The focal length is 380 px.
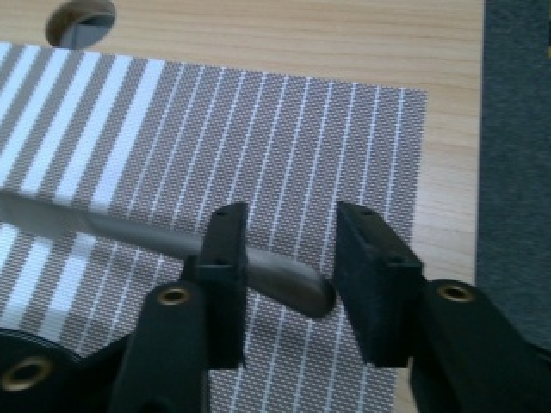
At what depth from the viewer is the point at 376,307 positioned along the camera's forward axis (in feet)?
0.245

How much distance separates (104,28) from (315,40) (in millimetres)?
146

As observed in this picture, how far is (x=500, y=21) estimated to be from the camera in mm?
1012

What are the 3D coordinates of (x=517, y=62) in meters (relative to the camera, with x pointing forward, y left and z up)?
(0.963, -0.609, 0.363)

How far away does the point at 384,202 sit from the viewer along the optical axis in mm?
183

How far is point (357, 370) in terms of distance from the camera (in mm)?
158

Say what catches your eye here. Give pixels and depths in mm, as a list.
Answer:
- placemat (178,129): 206 mm
- knife (111,228): 171 mm

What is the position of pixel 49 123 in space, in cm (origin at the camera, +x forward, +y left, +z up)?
(21.5, 13.5, 5.0)

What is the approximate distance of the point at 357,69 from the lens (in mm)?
211

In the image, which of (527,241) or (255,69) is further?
(527,241)

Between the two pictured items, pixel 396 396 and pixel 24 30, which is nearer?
pixel 396 396

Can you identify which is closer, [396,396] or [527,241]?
[396,396]

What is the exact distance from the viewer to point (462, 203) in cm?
18.0

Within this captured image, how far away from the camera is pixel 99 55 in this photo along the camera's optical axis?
23.1cm

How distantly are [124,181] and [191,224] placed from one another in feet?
0.153

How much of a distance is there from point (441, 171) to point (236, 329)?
14.9 centimetres

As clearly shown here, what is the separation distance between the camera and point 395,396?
0.504ft

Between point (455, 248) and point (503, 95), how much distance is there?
945 mm
